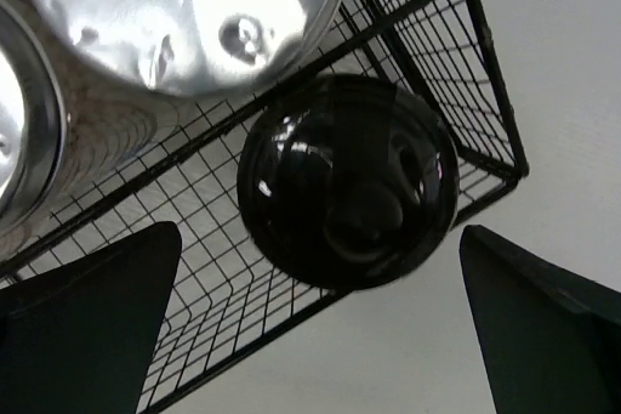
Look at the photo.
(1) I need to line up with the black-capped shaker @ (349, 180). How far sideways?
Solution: 0.009 m to the right.
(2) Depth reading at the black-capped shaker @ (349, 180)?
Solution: About 0.122 m from the camera.
